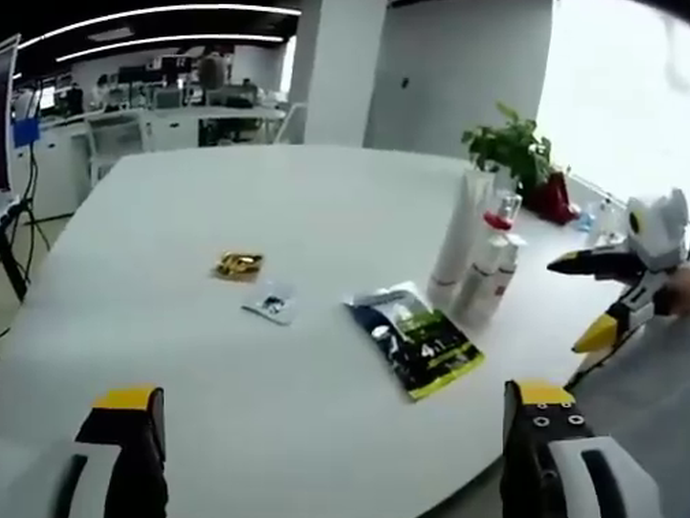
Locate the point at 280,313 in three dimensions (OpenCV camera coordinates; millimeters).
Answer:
(-75, 64, 329)

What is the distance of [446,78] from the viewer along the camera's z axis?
251.3 cm

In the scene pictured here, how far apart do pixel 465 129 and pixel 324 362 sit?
2909 millimetres

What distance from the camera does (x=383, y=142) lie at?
3.490 meters

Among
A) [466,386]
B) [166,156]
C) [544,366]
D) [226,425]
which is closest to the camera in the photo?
[226,425]

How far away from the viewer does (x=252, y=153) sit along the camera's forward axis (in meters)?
0.938

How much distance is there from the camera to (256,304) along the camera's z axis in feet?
1.095

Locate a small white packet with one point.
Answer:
[273,304]

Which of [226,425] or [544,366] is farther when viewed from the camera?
[544,366]

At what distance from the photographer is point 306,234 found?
496 millimetres

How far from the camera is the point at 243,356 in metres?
0.269

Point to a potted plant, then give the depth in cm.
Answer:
(513, 145), 84.1 cm

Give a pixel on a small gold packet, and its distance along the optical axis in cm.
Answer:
(239, 263), 39.8 cm

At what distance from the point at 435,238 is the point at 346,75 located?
2688 mm

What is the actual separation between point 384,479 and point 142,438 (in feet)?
0.651

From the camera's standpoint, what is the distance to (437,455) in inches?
8.00

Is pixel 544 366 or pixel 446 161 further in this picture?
pixel 446 161

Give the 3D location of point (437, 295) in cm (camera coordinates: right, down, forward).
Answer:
(12.6, 5.0, 37.8)

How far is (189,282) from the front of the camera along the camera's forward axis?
1.124 ft

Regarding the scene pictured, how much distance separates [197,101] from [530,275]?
4092mm
